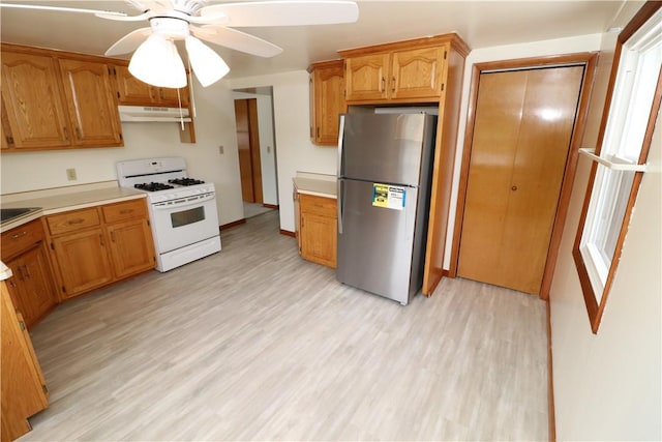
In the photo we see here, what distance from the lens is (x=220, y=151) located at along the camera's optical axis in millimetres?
4457

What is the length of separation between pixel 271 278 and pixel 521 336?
2.26 m

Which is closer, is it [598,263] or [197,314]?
[598,263]

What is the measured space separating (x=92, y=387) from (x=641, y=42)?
342 centimetres

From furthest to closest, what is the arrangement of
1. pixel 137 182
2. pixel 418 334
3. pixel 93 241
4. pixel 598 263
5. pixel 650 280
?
pixel 137 182, pixel 93 241, pixel 418 334, pixel 598 263, pixel 650 280

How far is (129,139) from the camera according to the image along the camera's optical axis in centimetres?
347

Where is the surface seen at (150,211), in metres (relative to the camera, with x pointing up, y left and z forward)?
(0.09, 1.83, 3.15)

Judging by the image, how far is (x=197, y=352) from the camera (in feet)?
7.16

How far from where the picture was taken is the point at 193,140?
392 centimetres

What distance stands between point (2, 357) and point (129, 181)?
2378mm

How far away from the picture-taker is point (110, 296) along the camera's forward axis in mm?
2893

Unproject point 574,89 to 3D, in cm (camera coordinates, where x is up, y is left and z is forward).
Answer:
(102, -188, 241)

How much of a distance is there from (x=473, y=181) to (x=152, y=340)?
9.88 ft

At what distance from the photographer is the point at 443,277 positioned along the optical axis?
3238 mm

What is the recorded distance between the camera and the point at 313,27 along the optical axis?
2.14 m

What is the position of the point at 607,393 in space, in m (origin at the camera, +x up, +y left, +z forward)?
(-0.56, -0.90, 1.01)

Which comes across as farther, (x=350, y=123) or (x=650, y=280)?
(x=350, y=123)

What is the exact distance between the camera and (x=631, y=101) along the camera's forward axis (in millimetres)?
1547

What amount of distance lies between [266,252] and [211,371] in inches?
78.4

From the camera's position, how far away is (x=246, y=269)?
344cm

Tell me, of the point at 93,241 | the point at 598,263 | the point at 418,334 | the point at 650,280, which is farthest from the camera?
the point at 93,241

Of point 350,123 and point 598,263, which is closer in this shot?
point 598,263

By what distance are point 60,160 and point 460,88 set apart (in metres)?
3.80
